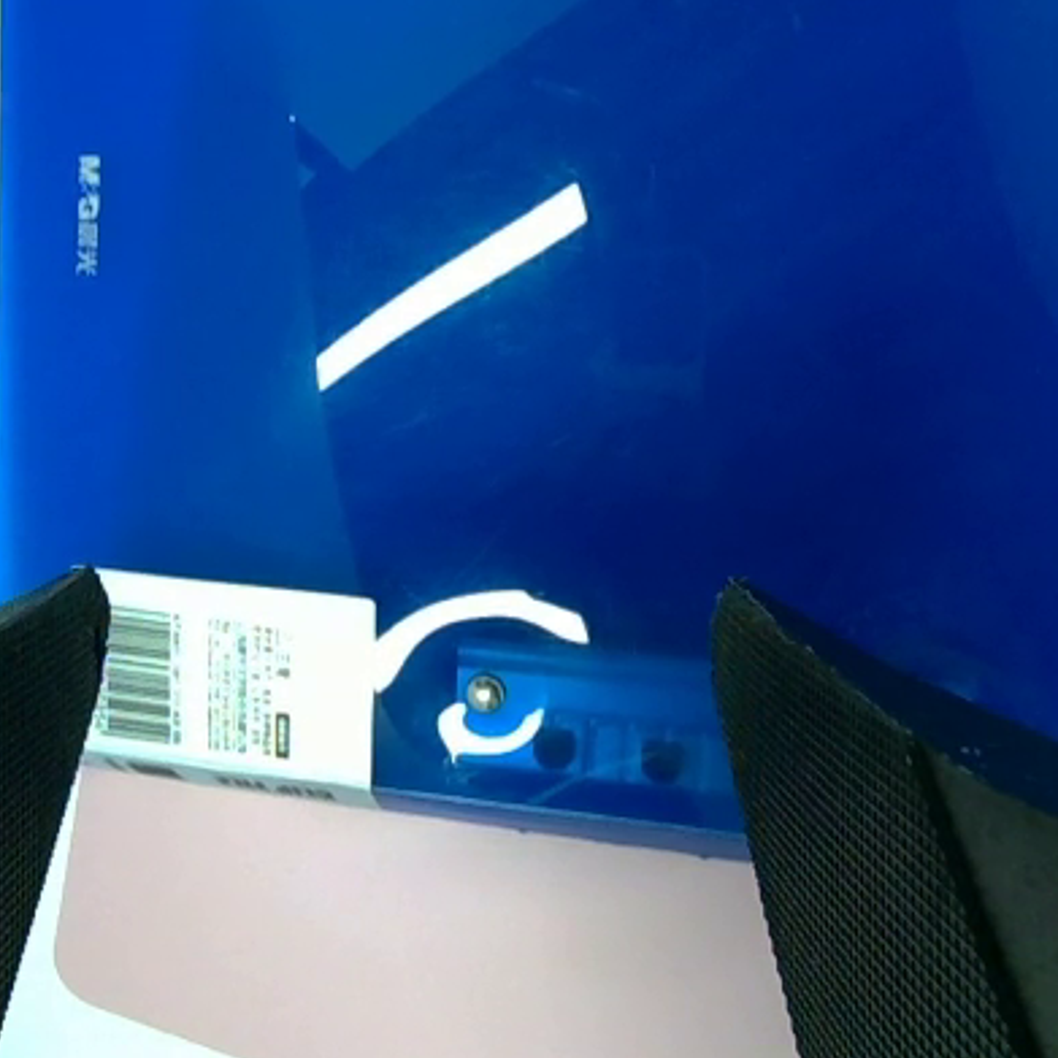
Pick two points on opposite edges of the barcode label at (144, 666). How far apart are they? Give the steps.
True size ≈ 2.9 cm
Opposite edges: (136, 739), (150, 613)
Apparent size = √((150 − 136)² + (739 − 613)²) = 127 px
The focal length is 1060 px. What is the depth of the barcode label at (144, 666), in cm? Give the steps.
Distance from the camera = focal length × true size / apparent size = 1060 × 2.9 / 127 = 24.2 cm
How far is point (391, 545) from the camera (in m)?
0.222
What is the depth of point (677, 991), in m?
0.233
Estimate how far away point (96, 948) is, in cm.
26.4
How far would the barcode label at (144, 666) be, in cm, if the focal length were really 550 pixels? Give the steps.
Distance from the camera = focal length × true size / apparent size = 550 × 2.9 / 127 = 12.6 cm
